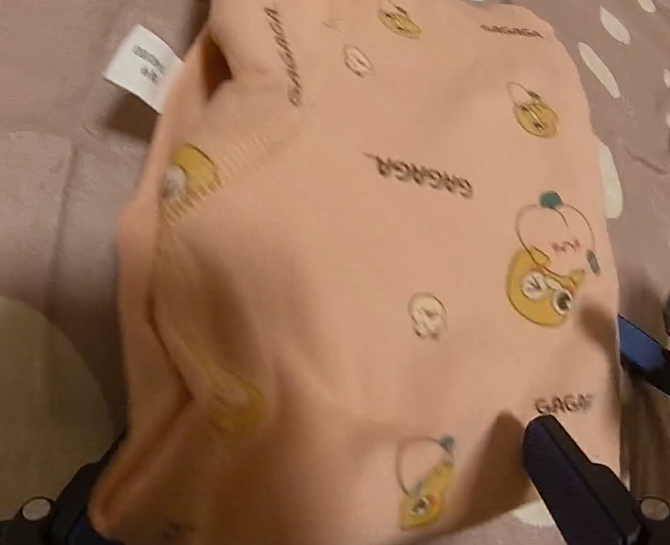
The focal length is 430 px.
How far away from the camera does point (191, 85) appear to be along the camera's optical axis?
0.103 m

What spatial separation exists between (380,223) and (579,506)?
83 millimetres

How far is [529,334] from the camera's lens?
0.119 m

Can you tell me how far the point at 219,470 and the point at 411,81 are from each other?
12.8 centimetres

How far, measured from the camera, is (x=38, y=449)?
8.1cm

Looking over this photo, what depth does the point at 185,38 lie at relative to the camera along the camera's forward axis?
0.441 ft

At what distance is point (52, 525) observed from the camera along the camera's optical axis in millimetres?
56

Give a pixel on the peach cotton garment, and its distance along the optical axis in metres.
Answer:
(351, 234), 0.101 metres

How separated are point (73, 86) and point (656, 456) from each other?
33.3 centimetres

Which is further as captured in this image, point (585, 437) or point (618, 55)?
point (618, 55)

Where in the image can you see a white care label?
(142,67)

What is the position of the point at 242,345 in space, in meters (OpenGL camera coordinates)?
(-0.019, -0.015, -0.083)

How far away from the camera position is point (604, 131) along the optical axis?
24.9cm

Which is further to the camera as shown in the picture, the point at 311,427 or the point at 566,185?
the point at 566,185

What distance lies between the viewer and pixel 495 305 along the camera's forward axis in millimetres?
116

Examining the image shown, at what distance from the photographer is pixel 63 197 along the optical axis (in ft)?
0.335

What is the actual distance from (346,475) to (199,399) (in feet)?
0.114

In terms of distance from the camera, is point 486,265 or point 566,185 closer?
point 486,265

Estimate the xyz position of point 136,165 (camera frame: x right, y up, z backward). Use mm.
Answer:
(-60, 33, -114)
